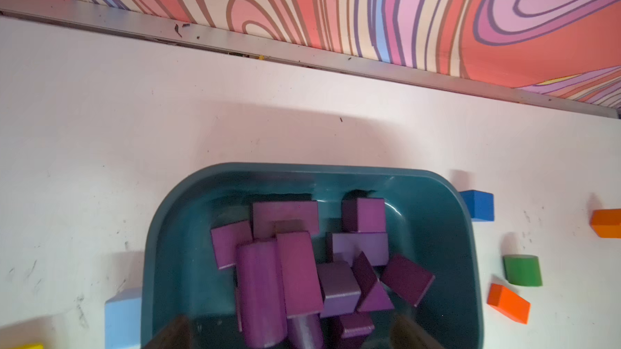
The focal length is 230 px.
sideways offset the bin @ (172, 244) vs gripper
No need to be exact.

8 cm left

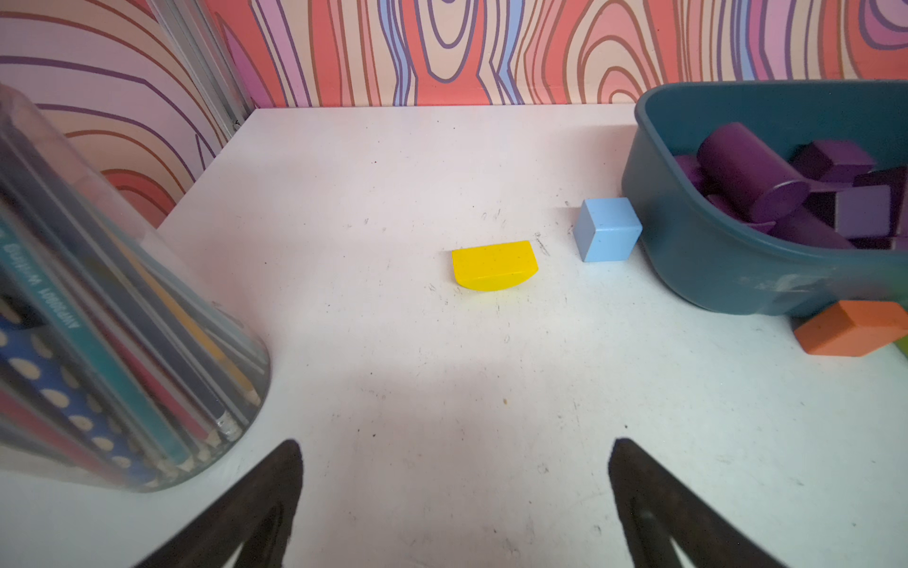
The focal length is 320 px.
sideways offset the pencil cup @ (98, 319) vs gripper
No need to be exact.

11 cm left

